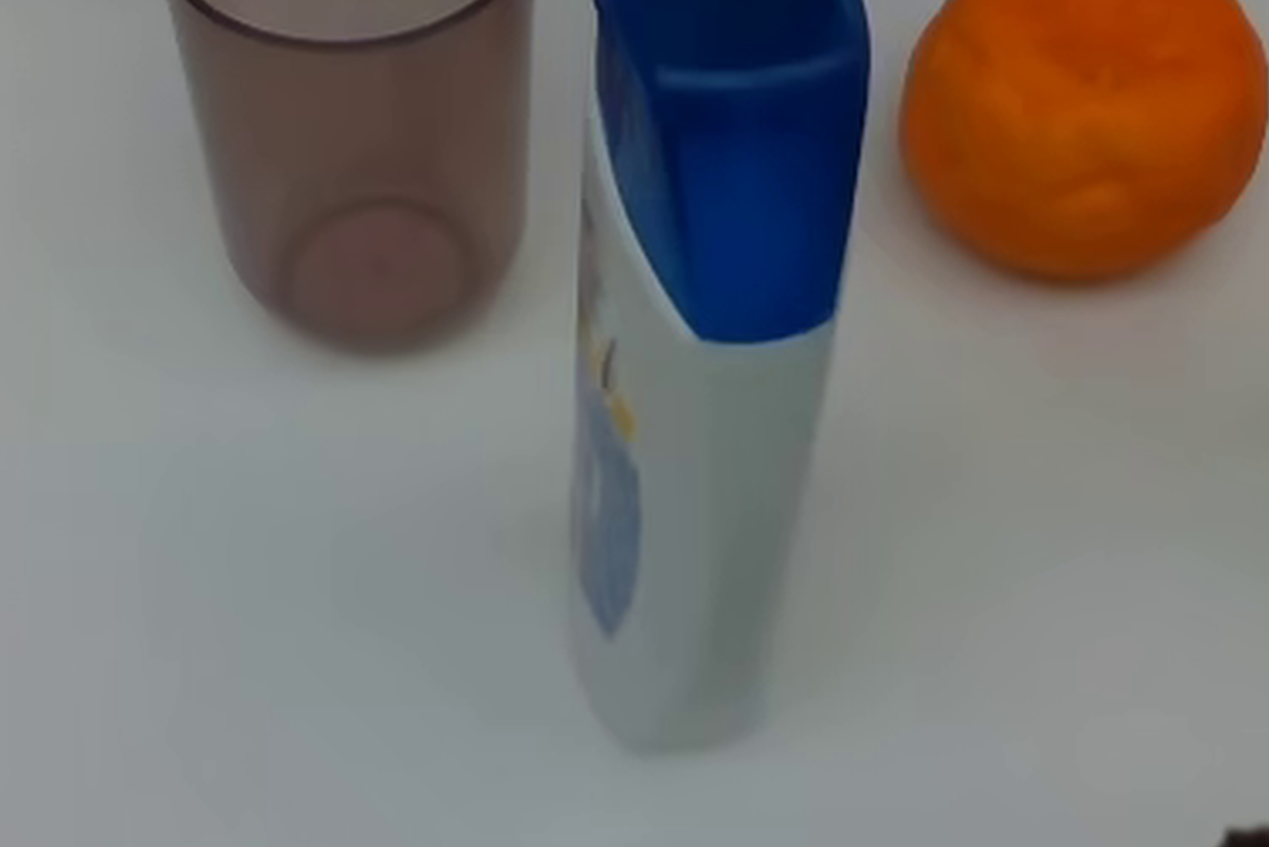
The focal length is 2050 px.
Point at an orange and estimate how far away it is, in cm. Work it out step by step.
Location: (1085, 99)
Opposite edges: (902, 107), (1267, 107)
Size in pixels = 1267 − 902 = 365 px
Physical size ≈ 7.2 cm
Distance = focal length × physical size / size in pixels = 2050 × 7.2 / 365 = 40.4 cm
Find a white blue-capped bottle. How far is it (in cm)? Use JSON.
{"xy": [734, 59], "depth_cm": 25.6}
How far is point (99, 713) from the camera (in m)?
0.389
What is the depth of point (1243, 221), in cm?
45.9
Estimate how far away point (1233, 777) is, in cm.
38.1
